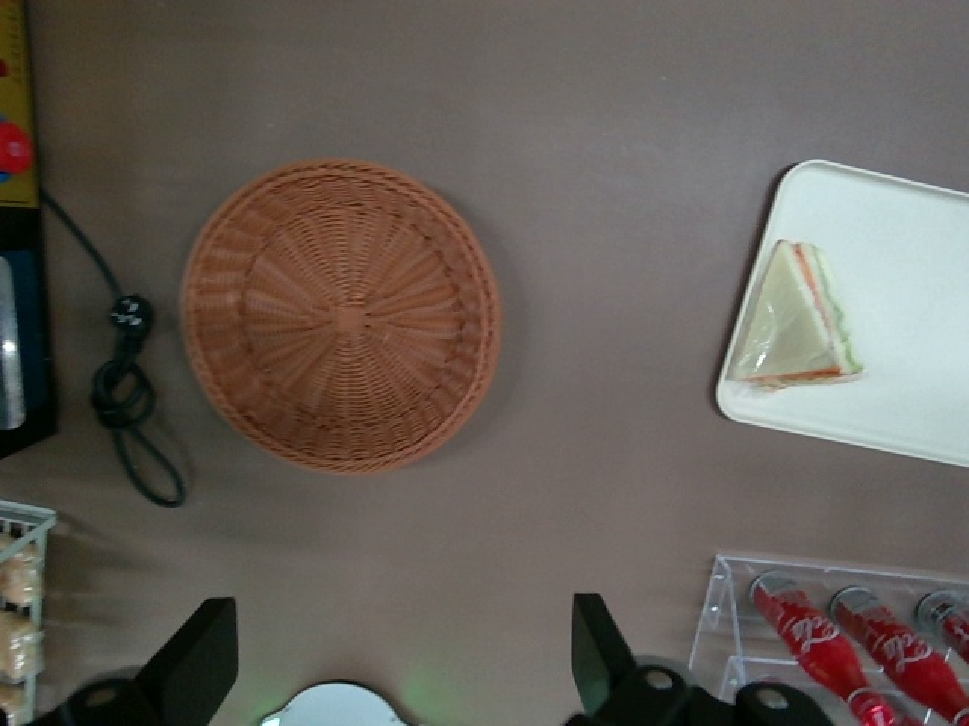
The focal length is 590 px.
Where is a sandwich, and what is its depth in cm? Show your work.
Pixel: (792, 344)
Edge pixels: (792, 384), (825, 260)
Size in pixels = √((825 − 792)² + (384 − 260)²) = 128 px
True size ≈ 12.8 cm
Distance from the camera = focal length × true size ÷ size in pixels = 590 × 12.8 ÷ 128 = 59.0 cm
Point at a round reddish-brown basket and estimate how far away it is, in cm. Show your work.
Pixel: (341, 310)
Edge pixels: (183, 316), (500, 316)
Size in pixels = 500 − 183 = 317 px
True size ≈ 29.1 cm
Distance from the camera = focal length × true size ÷ size in pixels = 590 × 29.1 ÷ 317 = 54.2 cm
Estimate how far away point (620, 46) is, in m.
0.543
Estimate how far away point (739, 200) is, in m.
0.572
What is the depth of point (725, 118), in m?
0.557
